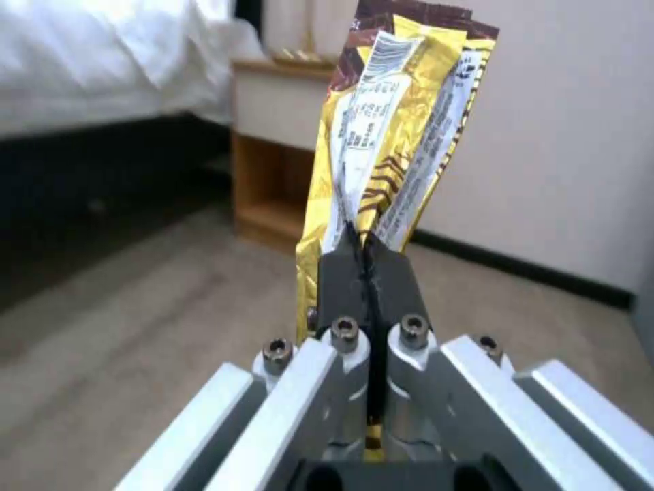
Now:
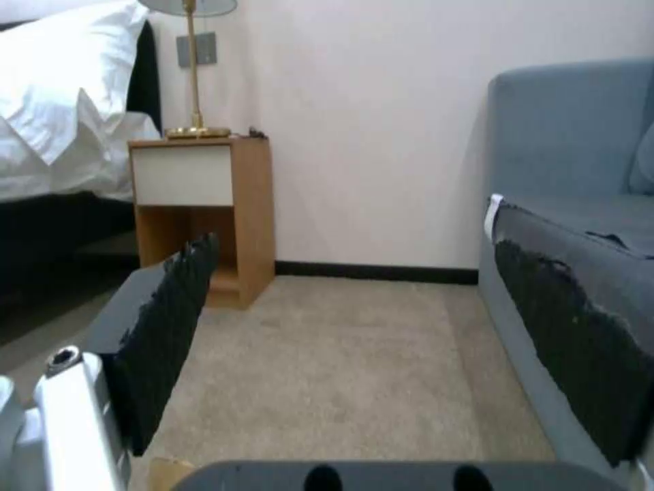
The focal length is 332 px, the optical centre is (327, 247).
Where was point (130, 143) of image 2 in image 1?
[233, 60]
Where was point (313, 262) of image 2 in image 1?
[415, 228]
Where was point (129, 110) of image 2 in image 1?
[231, 16]
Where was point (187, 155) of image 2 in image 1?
[296, 86]
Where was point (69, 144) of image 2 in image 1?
[175, 63]
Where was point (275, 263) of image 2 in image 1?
hidden
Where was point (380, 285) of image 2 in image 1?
[494, 276]
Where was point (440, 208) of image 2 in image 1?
[596, 202]
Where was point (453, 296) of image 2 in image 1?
[593, 318]
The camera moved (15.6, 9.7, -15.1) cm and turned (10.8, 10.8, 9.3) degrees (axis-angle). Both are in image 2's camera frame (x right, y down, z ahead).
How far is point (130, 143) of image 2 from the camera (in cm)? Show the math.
In image 1: (233, 60)
Lens distortion: small, but non-square pixels can throw off triangulation
Depth ≈ 111.0 cm
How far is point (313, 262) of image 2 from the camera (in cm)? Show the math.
In image 1: (415, 228)
Lens distortion: small
Without the rotation = (415, 228) rotated by (-10.8, -10.8, -9.3) degrees = (352, 282)
Disparity in x = 352 - 313 = 39 px
Pixels from centre = 352 - 327 = 25 px
Depth = (focal length × move right - pixels from centre × move ahead) / disparity = (332 × 15.6 - 25 × (-15.1)) / 39 = (5179.2 - (-377.5)) / 39 = 5556.7 / 39 = 142.5 cm
